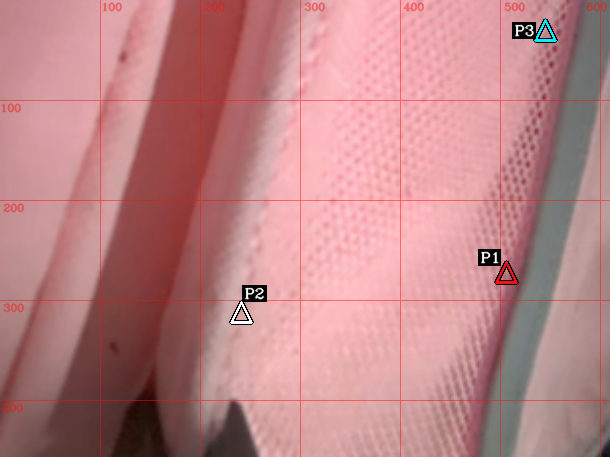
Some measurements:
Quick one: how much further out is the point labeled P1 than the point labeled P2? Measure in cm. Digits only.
4.3

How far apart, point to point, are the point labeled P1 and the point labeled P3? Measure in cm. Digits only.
4.7

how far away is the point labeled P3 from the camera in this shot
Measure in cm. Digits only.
13.1

